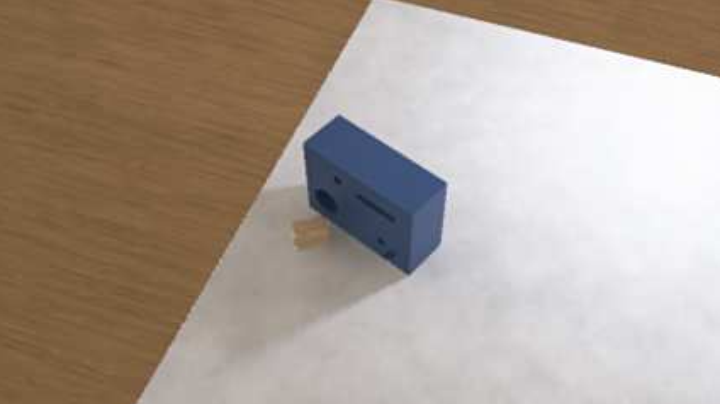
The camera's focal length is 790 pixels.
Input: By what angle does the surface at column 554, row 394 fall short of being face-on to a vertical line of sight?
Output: ~0°
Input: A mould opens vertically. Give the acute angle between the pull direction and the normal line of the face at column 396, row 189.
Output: ~0°
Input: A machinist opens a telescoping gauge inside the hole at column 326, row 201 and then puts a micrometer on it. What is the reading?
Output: ~0.041 m
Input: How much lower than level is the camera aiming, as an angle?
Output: ~51°
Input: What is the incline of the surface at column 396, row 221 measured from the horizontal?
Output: ~89°
